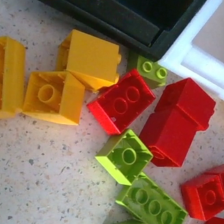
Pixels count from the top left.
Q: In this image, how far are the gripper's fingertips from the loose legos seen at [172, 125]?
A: 14.3 cm.
